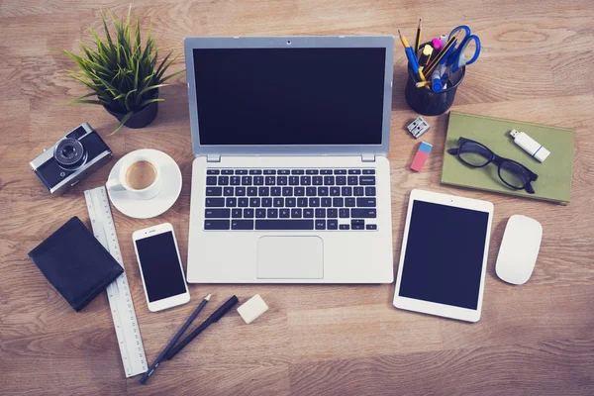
Query: Find the real distance, not the image one, between the black leather wallet seen at (75, 263) and the green notebook seen at (509, 149). Tell me briefly.
Result: That's roughly 0.73m.
Query: Under 0.6m from the camera, the laptop keyboard?
Result: Nope.
Query: i need the depth for the black leather wallet
Tell me briefly.
Result: Roughly 1.22m from the viewpoint.
Query: Straight-line distance, the white plastic ruler seen at (118, 286) to the tablet seen at (444, 255)? Tell me briefly.
Result: Just about 0.53m.
Query: Say the depth of the green notebook. Tell me briefly.
Result: Roughly 1.27m from the viewpoint.
